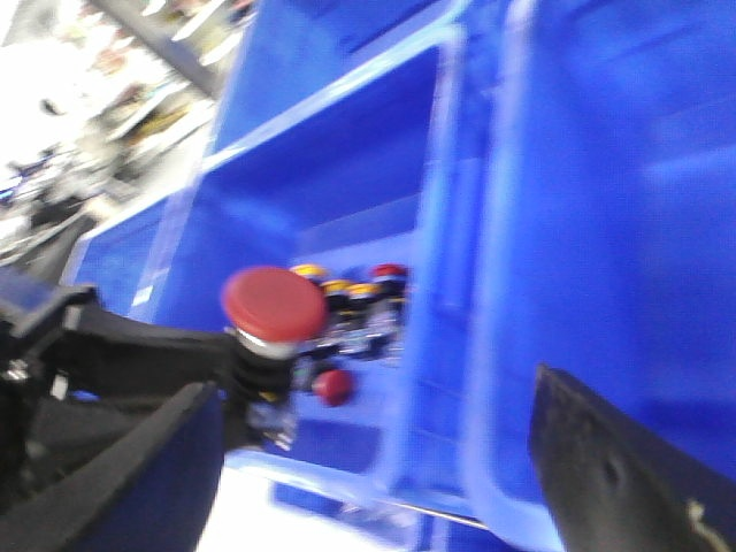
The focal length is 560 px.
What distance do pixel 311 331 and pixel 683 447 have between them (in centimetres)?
26.5

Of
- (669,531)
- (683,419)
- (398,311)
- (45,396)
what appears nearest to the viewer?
(669,531)

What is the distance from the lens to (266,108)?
0.785 m

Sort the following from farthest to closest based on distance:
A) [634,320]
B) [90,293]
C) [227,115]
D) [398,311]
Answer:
[227,115]
[398,311]
[634,320]
[90,293]

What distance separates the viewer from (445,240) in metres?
0.342

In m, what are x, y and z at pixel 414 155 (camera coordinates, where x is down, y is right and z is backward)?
(-0.106, 0.050, -0.560)

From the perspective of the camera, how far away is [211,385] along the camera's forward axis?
0.364ft

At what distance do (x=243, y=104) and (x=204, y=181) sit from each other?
135 mm

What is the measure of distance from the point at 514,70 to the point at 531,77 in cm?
1.2

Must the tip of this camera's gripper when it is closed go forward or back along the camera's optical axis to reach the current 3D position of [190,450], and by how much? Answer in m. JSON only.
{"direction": "back", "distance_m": 0.019}

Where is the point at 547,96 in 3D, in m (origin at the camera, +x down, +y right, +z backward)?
(-0.102, 0.113, -0.350)

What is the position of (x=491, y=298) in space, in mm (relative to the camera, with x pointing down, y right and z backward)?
(18, 65, -288)

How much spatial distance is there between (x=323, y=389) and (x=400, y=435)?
0.920 ft

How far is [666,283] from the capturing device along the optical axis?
0.390m

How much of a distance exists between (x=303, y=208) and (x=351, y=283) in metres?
0.137

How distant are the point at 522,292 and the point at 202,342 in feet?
0.527

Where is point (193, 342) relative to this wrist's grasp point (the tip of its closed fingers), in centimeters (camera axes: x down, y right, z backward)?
(0.4, -7.9, -13.8)

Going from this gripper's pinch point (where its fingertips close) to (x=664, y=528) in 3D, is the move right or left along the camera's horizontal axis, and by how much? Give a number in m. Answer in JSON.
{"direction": "right", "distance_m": 0.033}

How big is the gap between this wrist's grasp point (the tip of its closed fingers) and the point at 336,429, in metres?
0.485

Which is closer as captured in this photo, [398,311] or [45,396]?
[45,396]

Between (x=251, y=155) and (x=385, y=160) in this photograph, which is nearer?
(x=385, y=160)

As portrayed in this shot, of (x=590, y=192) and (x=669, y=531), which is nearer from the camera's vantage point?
(x=669, y=531)

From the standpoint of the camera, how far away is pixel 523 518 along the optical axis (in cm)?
23.3

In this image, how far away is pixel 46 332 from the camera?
0.242 meters

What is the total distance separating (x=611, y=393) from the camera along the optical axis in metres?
0.335

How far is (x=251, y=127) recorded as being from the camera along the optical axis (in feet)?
2.508

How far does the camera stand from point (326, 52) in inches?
34.35
